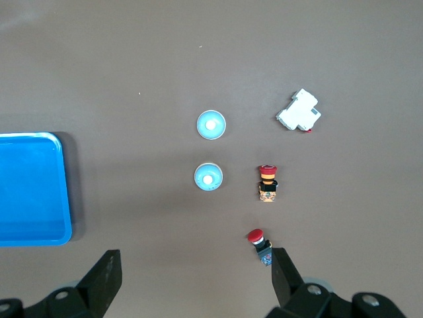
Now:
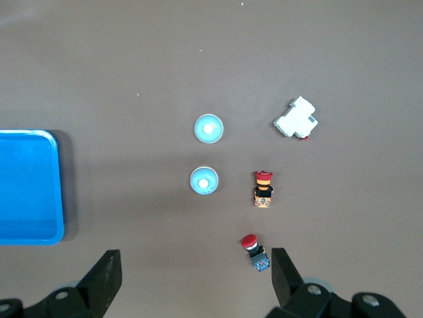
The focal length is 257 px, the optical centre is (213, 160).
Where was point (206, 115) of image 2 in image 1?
[208, 111]
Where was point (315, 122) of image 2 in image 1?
[318, 114]
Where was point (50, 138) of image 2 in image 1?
[55, 140]
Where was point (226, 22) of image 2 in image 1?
[225, 16]
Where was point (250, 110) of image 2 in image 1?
[252, 104]
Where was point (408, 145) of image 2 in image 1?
[413, 134]
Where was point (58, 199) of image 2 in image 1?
[65, 199]
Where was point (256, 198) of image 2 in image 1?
[261, 192]
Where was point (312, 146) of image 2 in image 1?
[315, 139]
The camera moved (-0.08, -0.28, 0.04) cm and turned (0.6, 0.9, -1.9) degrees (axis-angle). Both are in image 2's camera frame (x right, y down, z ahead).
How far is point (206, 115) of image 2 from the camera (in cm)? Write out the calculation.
In image 1: (208, 111)
Lens distortion: small
With the camera's turn undone = (208, 111) rotated by (-0.6, -0.9, 1.9) degrees = (206, 114)
Shift in y = 114 - 115 = -1 px, too small to triangulate
Estimated depth ≈ 55.1 cm
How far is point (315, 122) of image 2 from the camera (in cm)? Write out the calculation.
In image 1: (318, 114)
Lens distortion: small
With the camera's turn undone = (318, 114) rotated by (-0.6, -0.9, 1.9) degrees = (315, 120)
Shift in y = 120 - 122 = -2 px, too small to triangulate
Estimated depth ≈ 52.9 cm
